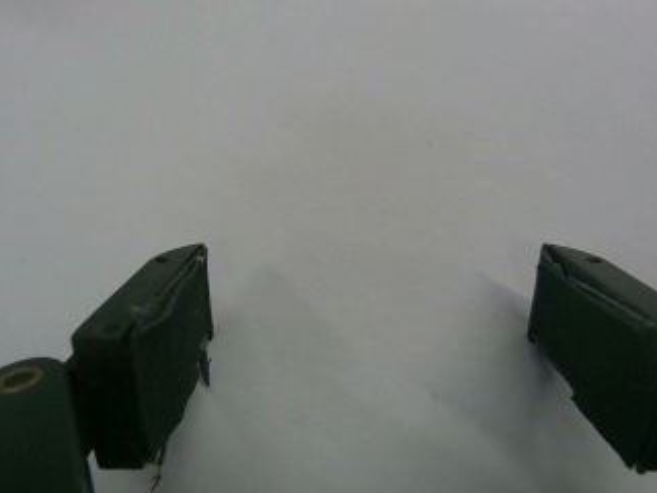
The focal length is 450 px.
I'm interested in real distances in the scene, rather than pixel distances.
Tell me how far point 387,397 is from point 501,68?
119 millimetres

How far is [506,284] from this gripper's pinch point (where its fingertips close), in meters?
0.035

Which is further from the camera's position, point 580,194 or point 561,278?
point 580,194

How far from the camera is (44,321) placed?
109mm

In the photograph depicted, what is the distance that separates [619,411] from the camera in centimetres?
6.6

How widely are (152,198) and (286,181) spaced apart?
38mm

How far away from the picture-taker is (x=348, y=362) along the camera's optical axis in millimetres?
104

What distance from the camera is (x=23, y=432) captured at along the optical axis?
0.050 m

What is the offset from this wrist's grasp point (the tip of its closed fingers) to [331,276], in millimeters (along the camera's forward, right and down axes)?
(2, -9, 1)

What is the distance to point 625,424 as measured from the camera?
6.5 cm

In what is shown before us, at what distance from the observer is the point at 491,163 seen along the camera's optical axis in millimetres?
132

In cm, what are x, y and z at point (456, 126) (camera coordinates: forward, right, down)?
(13.9, 4.0, -3.8)

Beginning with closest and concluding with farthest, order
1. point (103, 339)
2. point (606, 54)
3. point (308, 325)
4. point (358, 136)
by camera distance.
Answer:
point (103, 339), point (308, 325), point (358, 136), point (606, 54)

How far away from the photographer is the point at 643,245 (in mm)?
119

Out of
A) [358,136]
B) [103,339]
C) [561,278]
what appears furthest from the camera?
[358,136]

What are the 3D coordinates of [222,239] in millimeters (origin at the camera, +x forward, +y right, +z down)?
(120, -28, -2)

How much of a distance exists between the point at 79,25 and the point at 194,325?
5.64 inches

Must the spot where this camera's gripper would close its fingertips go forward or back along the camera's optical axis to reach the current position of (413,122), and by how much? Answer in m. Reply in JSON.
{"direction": "forward", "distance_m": 0.028}

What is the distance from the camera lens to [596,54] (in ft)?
0.519

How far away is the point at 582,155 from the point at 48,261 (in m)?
0.154

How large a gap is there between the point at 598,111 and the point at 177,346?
146 millimetres

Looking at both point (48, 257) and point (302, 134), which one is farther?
point (302, 134)

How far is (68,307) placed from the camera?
0.362ft

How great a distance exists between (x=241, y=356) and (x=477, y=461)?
57mm

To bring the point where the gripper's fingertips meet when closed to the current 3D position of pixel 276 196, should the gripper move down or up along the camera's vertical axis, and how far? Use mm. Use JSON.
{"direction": "up", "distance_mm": 21}

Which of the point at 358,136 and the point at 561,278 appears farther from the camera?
the point at 358,136

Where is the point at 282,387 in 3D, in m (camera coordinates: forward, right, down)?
(0.101, -0.010, 0.032)
